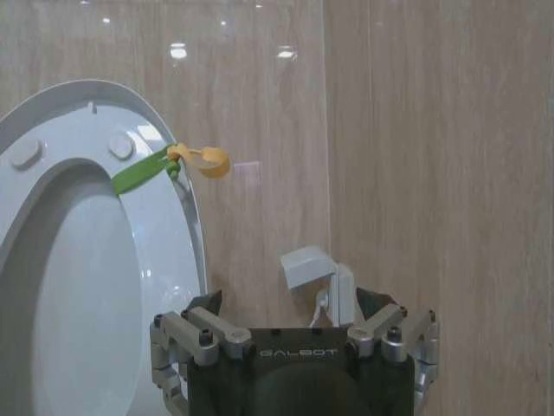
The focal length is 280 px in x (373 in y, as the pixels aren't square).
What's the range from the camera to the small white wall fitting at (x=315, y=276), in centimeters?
65.8

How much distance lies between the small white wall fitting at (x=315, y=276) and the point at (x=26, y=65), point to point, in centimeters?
78.4

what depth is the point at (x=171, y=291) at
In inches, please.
15.3

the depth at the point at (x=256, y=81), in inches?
29.4

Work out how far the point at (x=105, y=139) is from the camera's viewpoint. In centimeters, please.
43.6

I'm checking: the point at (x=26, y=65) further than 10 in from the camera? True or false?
True

